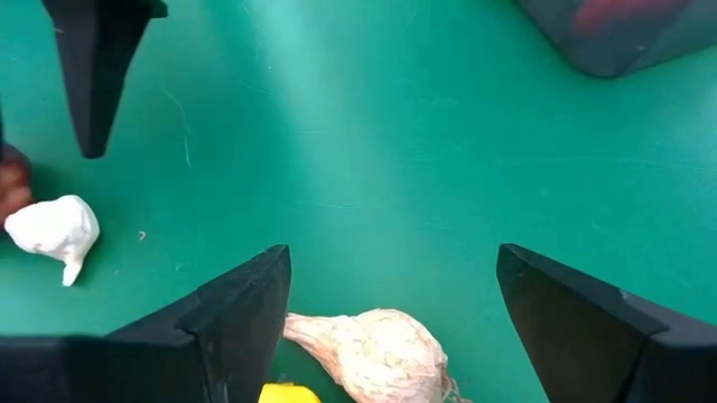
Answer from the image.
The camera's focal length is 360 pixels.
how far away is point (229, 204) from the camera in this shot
About 20.4 cm from the camera.
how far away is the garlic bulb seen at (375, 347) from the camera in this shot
About 13.8 cm from the camera.
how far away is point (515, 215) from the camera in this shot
About 19.9 cm from the camera.
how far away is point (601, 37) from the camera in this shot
About 21.9 cm from the camera.
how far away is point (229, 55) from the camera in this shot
About 25.1 cm from the camera.
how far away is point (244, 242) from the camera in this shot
About 19.5 cm from the camera.
